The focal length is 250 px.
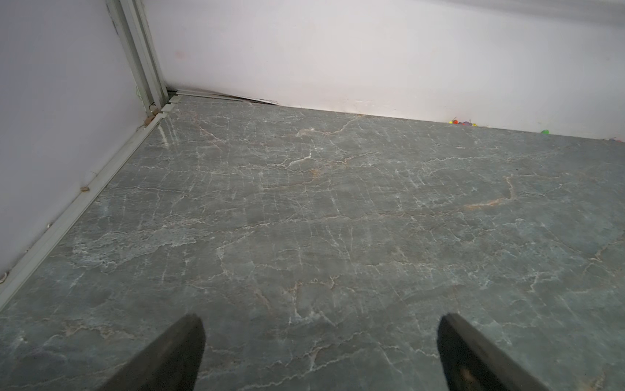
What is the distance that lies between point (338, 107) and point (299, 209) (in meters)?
0.25

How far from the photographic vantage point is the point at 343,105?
44.5 cm

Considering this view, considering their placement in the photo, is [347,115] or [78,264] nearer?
[78,264]

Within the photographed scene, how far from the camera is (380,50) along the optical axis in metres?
0.39

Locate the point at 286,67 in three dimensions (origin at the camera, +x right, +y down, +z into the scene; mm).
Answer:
(-43, -200, 406)

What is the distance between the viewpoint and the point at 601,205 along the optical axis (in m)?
0.32

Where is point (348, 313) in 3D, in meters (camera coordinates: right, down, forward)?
(0.029, 0.088, 0.199)

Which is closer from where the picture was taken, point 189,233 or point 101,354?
point 101,354

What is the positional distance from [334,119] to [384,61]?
121 mm

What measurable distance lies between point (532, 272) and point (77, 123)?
0.53 meters

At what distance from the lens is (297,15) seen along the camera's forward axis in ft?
1.18

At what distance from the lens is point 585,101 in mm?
436

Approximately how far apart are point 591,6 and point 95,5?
692 mm

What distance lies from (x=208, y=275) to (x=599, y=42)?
2.094 feet

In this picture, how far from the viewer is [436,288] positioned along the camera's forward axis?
220 millimetres

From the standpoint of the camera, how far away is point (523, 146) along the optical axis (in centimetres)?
40.3

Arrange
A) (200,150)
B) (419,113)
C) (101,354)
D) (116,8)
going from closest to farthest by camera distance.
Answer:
(101,354), (200,150), (116,8), (419,113)

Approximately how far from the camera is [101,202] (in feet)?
0.81

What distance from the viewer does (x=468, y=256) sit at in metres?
0.25

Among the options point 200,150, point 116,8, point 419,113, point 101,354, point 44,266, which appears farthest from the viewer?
point 419,113

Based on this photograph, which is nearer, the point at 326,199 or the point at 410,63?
the point at 326,199

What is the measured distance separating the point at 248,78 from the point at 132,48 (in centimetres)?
17.0

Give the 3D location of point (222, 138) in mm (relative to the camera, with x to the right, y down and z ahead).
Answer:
(-122, -73, 337)
